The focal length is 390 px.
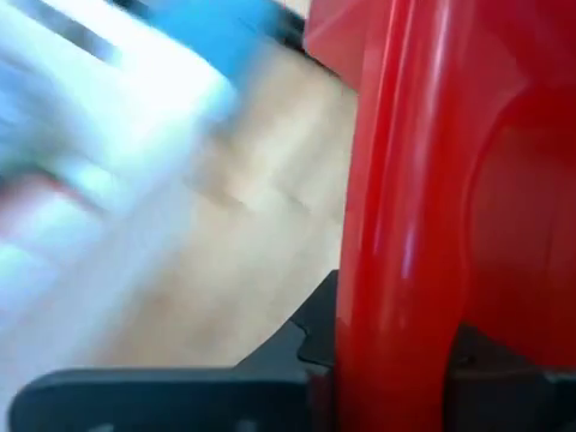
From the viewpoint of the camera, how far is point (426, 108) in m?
0.062

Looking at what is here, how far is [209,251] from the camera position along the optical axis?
1.531ft

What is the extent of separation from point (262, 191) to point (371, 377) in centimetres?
47.7

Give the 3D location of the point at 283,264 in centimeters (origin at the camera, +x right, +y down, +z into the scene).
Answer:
(-0.4, 5.9, 47.5)

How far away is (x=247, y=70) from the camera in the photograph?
655mm

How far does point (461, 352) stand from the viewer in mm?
61

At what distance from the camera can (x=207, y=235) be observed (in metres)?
0.477

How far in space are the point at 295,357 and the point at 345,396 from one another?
1.2 centimetres

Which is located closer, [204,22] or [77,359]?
[77,359]

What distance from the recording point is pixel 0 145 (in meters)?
0.400

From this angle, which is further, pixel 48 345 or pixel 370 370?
pixel 48 345

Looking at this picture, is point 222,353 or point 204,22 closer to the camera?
point 222,353

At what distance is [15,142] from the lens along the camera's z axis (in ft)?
1.325

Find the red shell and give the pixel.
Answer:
(517, 192)

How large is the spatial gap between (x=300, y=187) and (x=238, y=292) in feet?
0.595

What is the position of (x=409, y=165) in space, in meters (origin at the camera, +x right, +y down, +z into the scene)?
(0.020, -0.008, 0.061)

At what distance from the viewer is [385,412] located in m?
0.061

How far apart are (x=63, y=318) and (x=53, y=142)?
7.51 inches
